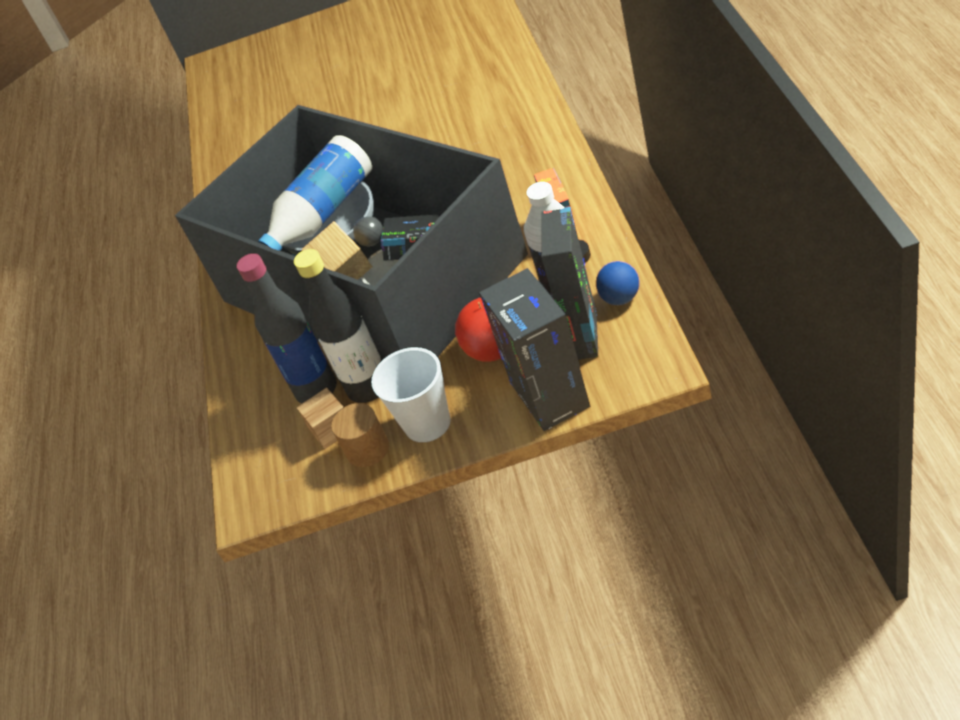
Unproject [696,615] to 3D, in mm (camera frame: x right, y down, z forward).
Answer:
(352, 416, 1893)

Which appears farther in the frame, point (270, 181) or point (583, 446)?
point (583, 446)

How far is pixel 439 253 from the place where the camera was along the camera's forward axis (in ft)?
4.810

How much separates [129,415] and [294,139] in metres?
1.067

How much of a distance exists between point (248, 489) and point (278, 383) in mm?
176

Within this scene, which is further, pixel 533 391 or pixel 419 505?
pixel 419 505

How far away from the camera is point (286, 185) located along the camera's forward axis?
173.8 cm

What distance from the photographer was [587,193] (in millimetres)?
1681

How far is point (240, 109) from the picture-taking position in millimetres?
2075

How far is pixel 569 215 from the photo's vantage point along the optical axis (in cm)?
137.5

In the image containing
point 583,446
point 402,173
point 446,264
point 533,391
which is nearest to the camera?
point 533,391

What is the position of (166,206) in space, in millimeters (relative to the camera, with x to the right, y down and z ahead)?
(-826, -405, 3067)

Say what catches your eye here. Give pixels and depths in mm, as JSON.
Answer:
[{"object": "bottle", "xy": [339, 329], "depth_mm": 1412}]

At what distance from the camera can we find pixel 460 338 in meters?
1.469

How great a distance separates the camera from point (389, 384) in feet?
4.689

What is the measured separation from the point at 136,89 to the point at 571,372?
2597mm

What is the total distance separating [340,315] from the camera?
4.613ft

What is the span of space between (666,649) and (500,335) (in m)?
0.761
